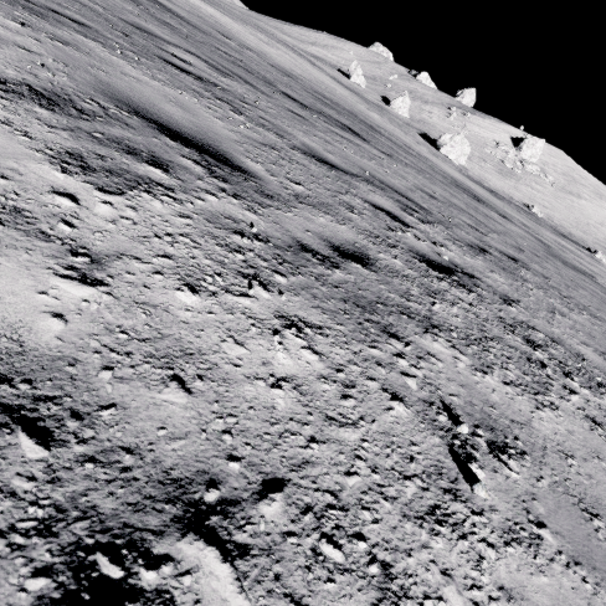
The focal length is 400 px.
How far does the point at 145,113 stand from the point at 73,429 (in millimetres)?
2637

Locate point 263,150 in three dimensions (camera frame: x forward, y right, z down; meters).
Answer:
(3.84, -0.38, -1.40)

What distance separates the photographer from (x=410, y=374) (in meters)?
1.79

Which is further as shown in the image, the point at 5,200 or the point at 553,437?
the point at 553,437

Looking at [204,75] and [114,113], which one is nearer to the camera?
[114,113]

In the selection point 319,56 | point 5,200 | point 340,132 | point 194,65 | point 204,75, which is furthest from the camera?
point 319,56

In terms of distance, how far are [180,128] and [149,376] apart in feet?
8.15

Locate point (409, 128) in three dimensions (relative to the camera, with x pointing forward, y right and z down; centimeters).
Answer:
(4228, 1030, -1704)

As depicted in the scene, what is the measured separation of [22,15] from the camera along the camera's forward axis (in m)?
3.27

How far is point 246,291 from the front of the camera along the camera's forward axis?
5.43 feet

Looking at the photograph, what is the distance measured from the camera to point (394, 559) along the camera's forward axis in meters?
0.99

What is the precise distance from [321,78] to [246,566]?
27.5 meters

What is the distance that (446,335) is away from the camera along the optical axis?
242 cm

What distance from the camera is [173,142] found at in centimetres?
267

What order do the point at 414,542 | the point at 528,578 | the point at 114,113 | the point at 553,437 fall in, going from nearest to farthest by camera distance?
the point at 414,542 < the point at 528,578 < the point at 553,437 < the point at 114,113

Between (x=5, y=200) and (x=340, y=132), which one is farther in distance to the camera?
(x=340, y=132)

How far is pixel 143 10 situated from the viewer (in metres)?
8.65

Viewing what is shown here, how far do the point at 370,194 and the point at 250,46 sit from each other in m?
14.8

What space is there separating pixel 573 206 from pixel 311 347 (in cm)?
6472

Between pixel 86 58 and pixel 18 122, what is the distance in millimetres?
1752

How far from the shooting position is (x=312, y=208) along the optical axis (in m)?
3.14

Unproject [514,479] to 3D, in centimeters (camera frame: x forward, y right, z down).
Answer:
(155, 81, 69)

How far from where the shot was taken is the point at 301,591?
0.82m
